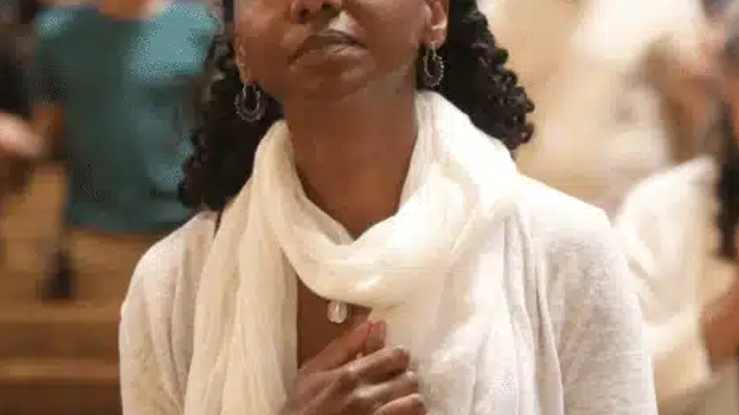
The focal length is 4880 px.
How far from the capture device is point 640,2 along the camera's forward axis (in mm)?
10274

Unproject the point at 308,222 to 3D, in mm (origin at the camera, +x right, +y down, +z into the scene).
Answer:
(-48, 12, 3854)

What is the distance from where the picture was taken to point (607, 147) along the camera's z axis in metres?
10.2

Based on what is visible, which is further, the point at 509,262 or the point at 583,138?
the point at 583,138

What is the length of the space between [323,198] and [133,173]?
6.92m

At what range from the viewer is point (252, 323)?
153 inches

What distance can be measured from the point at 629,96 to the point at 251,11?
6.42 meters

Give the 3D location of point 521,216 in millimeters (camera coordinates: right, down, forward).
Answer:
(123, 7, 3969)

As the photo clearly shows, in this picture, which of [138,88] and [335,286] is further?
[138,88]

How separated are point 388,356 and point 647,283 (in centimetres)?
293

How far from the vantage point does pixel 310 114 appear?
12.7 ft

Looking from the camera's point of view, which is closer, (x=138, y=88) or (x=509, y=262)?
(x=509, y=262)

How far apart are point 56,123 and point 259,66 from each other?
24.2 ft

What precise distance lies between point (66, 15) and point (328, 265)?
7402 millimetres

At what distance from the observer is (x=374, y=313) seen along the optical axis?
3.83 metres

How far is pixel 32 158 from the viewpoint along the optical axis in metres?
10.8

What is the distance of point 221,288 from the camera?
3.99 m

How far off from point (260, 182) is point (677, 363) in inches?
101

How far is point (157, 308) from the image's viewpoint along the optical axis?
406cm

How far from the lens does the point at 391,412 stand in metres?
3.75

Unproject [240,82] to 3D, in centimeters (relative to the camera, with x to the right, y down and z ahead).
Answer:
(-11, -11, 416)
